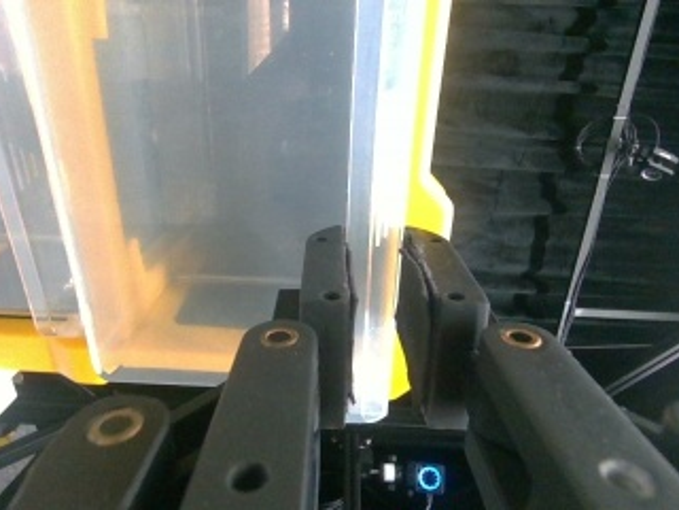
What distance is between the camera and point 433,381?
8.4 centimetres

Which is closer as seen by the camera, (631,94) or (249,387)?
(249,387)

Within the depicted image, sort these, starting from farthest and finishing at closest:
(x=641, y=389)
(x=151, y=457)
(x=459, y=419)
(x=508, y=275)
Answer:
(x=508, y=275), (x=641, y=389), (x=459, y=419), (x=151, y=457)

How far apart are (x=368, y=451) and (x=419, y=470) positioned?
13.6 centimetres

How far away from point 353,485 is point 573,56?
1.690 m

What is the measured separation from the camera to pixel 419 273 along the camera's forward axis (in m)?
0.091

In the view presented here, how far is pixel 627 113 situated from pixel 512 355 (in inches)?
82.78

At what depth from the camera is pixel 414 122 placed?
0.096 m

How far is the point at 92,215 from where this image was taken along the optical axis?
136 mm

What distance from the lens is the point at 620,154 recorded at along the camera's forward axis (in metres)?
1.809

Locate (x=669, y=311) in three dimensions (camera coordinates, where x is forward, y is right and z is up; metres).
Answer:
(2.101, 1.508, -0.257)

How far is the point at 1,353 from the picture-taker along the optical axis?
15.4cm

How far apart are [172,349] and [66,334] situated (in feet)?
0.113

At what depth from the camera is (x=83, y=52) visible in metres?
0.123

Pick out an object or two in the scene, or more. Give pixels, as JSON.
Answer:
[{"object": "transparent drawer", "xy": [209, 192]}]

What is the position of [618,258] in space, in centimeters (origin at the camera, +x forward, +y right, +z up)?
(201.5, 122.2, -1.4)

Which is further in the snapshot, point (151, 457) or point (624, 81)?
point (624, 81)

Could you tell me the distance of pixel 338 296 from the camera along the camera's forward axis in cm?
8.3
